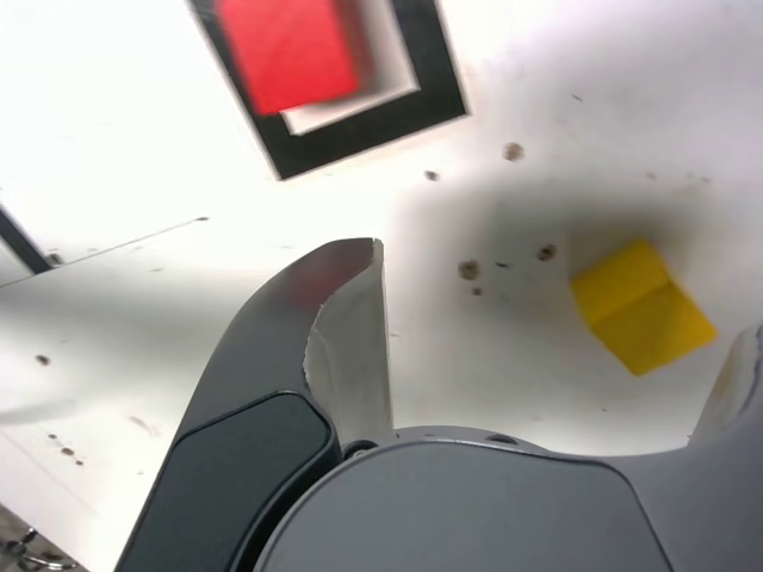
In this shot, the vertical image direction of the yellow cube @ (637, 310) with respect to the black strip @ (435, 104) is down.
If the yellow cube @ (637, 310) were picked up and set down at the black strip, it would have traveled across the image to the left.
